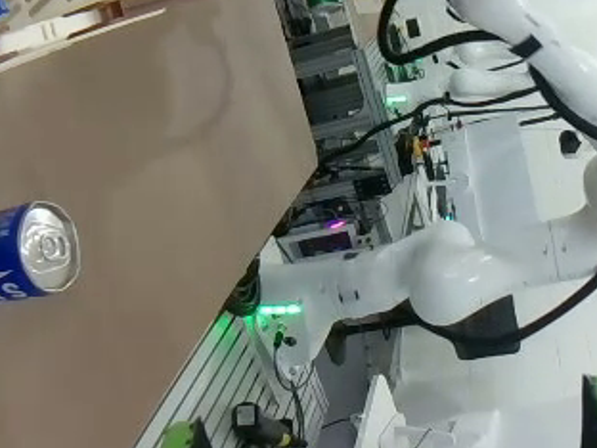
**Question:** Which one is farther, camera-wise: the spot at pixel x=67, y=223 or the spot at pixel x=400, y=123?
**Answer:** spot at pixel x=400, y=123

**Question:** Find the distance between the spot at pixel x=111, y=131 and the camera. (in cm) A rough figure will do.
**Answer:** 68

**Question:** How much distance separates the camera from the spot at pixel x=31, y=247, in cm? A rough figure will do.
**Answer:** 35

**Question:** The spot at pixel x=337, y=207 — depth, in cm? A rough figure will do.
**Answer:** 339

